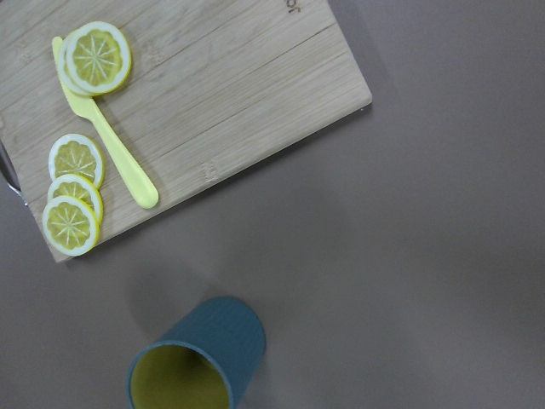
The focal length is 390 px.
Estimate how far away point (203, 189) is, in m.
0.35
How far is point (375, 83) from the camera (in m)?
0.31
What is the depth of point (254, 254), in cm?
35.5
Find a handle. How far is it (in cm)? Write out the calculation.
Pixel: (134, 178)
Edge pixels: (92, 115), (152, 205)
Span in the image = √((152 − 92)² + (205 − 115)²) = 108 px
True span ≈ 9.6 cm
Depth = focal length × true span / span in the image = 390 × 9.6 / 108 = 34.7 cm
